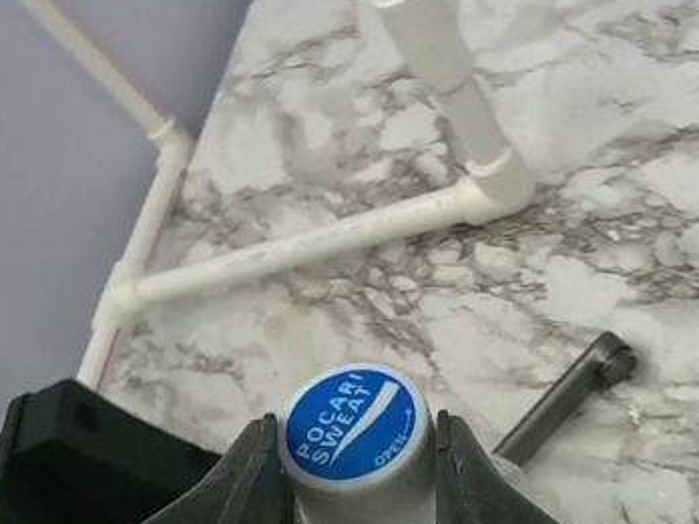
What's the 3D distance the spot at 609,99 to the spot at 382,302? roughly 210 mm
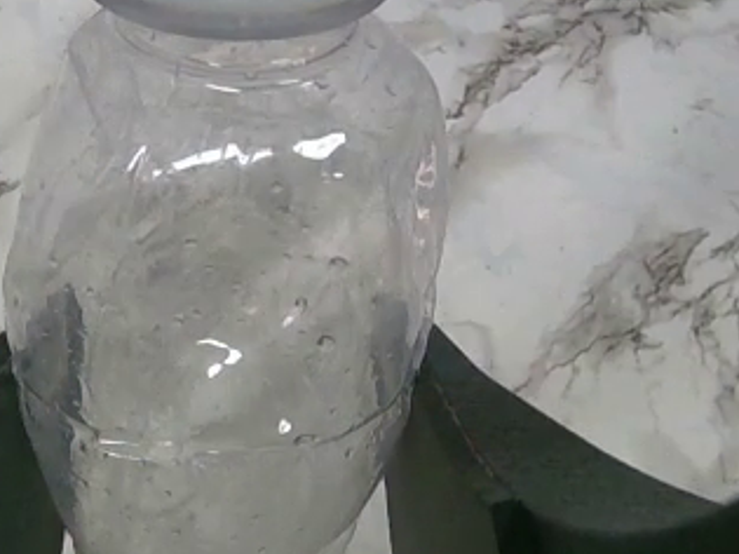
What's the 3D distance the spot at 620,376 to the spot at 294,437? roughly 330 mm
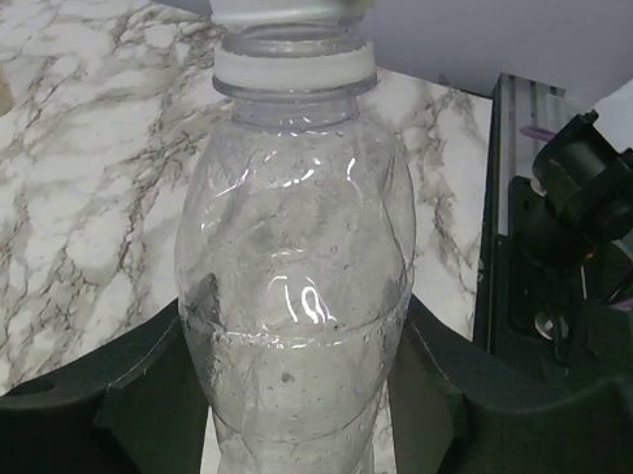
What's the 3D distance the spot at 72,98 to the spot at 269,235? roughly 546 mm
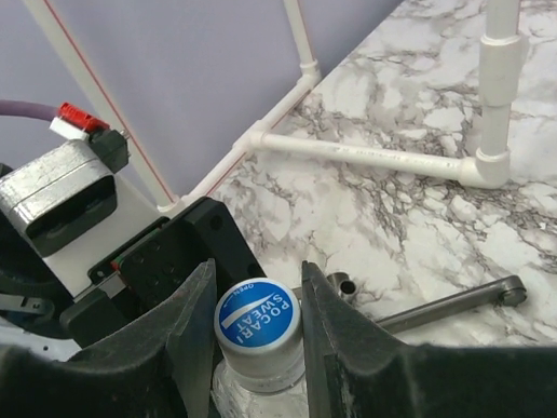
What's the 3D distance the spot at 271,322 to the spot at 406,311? roughly 338 mm
